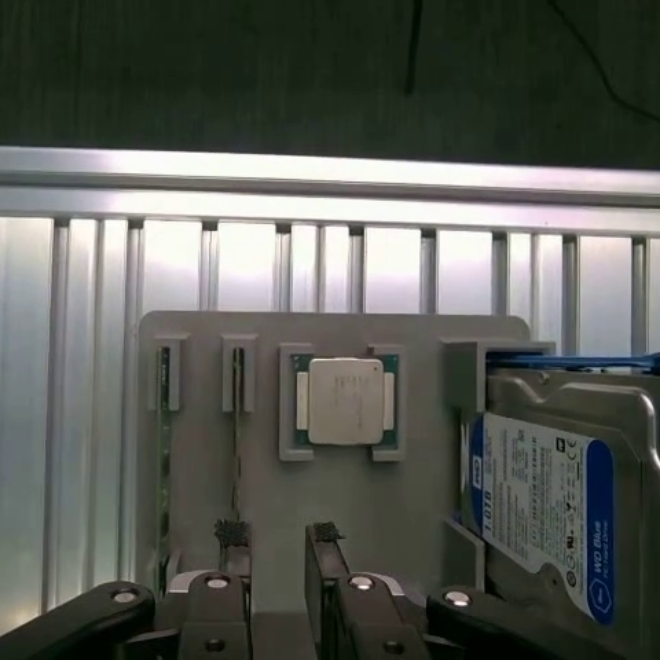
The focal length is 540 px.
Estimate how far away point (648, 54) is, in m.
1.207
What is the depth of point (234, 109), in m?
1.147
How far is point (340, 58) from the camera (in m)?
1.165
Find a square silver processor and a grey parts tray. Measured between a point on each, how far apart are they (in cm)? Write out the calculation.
Square silver processor: pixel (345, 385), depth ~ 27.1 cm
Grey parts tray: pixel (388, 495), depth ~ 28.2 cm
Gap in the image plane ~ 6.4 cm
Depth gap = 28.2 - 27.1 = 1.1 cm
Total distance = sqrt(gap in the image plane**2 + depth gap**2) = sqrt(6.4**2 + 1.1**2) = 6.5 cm
